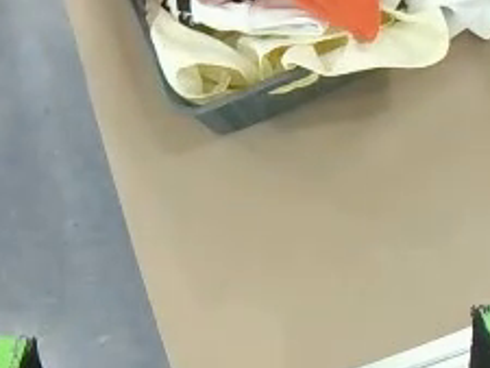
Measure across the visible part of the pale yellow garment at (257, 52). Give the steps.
Physical size: about 19.9 cm
Edges: (155, 51), (442, 56)
Size in pixels = sqrt((442 - 155)^2 + (56 - 51)^2) = 287 px
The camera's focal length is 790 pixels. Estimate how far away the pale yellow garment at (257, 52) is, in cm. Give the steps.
Depth = focal length * physical size / size in pixels = 790 * 19.9 / 287 = 54.8 cm
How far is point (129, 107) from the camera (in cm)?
69.3
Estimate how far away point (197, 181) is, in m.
0.671
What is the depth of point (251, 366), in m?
0.626
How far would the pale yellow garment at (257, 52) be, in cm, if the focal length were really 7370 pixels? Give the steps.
Depth = focal length * physical size / size in pixels = 7370 * 19.9 / 287 = 511.0 cm
